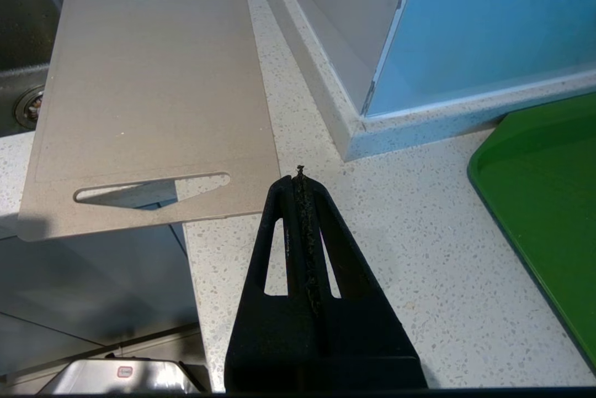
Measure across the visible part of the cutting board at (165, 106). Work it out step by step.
Physical span ≈ 25.7 cm
Opposite edges: (38, 122), (265, 94)
Span in the image = √((265 − 38)² + (122 − 94)²) = 229 px
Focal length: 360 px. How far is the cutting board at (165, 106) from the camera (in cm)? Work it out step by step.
Distance from the camera = focal length × physical span / span in the image = 360 × 25.7 / 229 = 40.4 cm
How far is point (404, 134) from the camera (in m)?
0.35
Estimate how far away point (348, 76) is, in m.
0.34
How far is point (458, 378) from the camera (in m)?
0.27
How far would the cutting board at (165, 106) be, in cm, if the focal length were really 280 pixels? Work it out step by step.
Distance from the camera = focal length × physical span / span in the image = 280 × 25.7 / 229 = 31.4 cm
